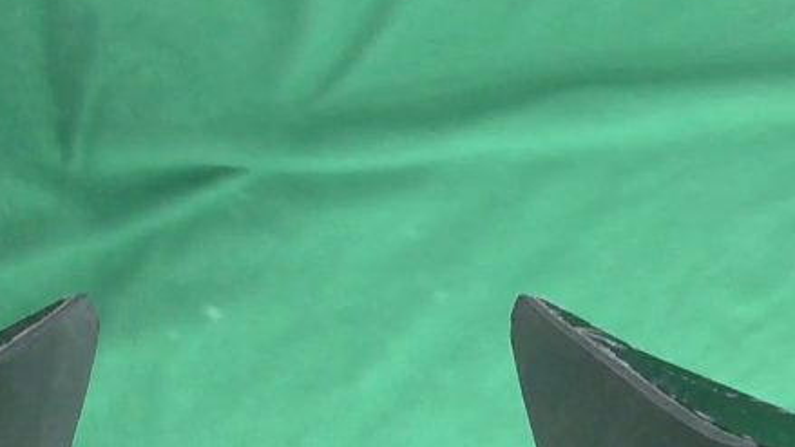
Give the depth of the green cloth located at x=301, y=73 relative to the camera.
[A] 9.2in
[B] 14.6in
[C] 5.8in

A

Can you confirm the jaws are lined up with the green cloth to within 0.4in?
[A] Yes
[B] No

B

